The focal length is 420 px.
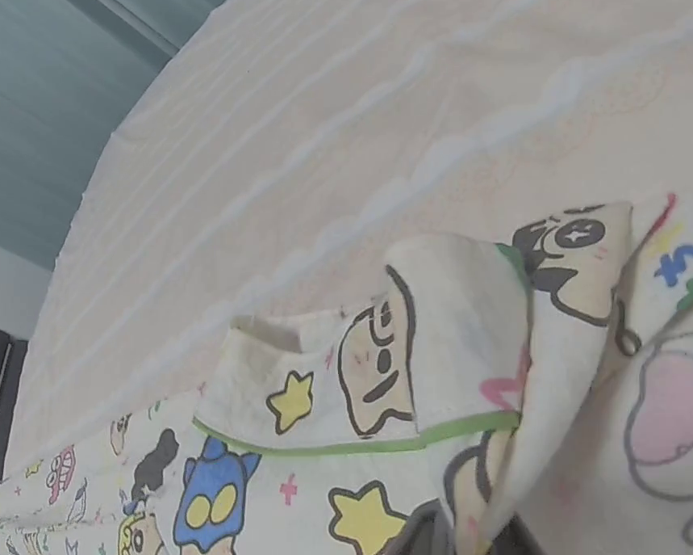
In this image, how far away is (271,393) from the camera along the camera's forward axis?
0.453ft

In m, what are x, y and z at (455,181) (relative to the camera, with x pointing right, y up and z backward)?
(0.038, 0.035, -0.145)

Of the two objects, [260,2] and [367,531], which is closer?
[367,531]

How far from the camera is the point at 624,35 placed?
0.382ft

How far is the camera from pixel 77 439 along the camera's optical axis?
1.174 feet

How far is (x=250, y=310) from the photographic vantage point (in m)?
0.207

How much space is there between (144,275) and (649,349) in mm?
376

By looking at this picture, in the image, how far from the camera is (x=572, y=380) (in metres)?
0.069

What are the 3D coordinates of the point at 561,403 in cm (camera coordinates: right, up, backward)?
(3.9, -2.4, -6.9)

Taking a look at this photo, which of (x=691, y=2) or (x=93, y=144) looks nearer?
(x=691, y=2)

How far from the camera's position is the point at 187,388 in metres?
0.223

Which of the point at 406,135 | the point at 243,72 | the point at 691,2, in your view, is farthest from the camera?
the point at 243,72

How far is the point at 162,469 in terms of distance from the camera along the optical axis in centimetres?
20.4

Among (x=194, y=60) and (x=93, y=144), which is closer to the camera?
(x=194, y=60)

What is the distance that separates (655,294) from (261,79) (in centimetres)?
37.6

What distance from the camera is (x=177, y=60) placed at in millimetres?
1009

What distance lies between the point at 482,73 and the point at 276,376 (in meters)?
0.143

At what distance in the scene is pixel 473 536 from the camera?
2.60 inches

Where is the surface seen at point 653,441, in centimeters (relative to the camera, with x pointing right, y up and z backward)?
(6.5, -3.7, -7.1)

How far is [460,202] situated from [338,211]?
0.211 feet

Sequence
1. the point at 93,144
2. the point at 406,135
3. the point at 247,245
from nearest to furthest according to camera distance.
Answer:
1. the point at 406,135
2. the point at 247,245
3. the point at 93,144

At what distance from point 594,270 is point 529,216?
1.88 inches

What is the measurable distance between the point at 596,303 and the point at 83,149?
210.4 cm
